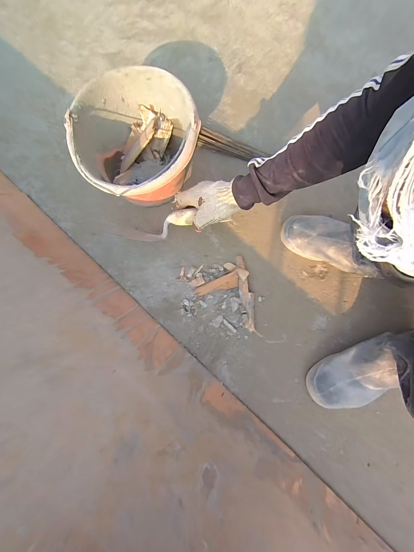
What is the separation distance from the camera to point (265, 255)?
1.800ft

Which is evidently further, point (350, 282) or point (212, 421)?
point (350, 282)

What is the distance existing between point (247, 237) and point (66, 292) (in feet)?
1.280

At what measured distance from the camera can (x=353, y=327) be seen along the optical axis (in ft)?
1.750

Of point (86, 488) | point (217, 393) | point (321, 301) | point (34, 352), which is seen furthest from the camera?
point (321, 301)

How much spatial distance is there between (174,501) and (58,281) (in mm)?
389

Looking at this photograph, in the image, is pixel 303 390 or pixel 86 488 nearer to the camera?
pixel 86 488

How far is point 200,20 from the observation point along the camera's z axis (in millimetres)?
651

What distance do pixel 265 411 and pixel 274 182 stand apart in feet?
1.420

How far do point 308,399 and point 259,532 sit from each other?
230 mm

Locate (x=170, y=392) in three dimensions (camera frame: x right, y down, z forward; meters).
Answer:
(-0.063, 0.200, 0.412)

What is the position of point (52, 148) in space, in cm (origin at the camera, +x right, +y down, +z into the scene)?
(-38.6, -31.8, 60.0)

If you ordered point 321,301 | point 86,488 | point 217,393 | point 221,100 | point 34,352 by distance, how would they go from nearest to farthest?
point 86,488
point 34,352
point 217,393
point 321,301
point 221,100

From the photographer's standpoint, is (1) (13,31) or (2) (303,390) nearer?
(2) (303,390)

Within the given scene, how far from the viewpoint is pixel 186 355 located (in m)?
0.486

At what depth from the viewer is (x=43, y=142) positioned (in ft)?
1.972

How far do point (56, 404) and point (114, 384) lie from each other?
77 millimetres

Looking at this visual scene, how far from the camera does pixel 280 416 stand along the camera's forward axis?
0.482m

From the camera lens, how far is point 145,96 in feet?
1.607

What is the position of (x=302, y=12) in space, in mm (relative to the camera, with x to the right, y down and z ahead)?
(270, -746, 680)

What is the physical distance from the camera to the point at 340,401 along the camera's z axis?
457 mm

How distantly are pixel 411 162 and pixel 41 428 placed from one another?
43.7 centimetres

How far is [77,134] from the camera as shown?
1.393 feet
